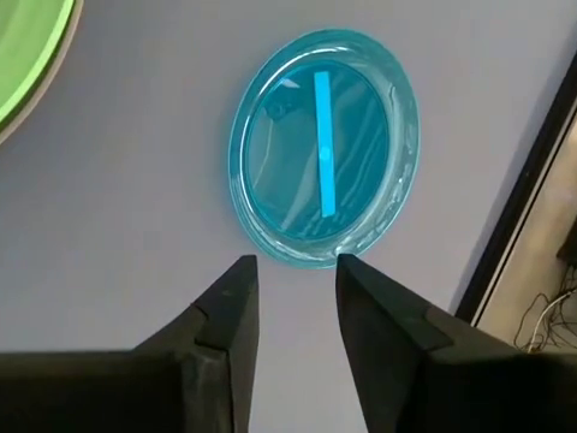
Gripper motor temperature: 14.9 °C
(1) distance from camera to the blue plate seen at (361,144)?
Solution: 29 cm.
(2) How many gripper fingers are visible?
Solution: Two fingers
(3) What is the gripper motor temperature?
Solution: The gripper motor temperature is 14.9 °C.
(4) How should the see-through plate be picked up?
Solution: Gently by the rim, kept level
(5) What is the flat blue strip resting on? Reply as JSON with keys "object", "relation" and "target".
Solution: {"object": "blue strip", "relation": "on", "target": "clear blue plate"}
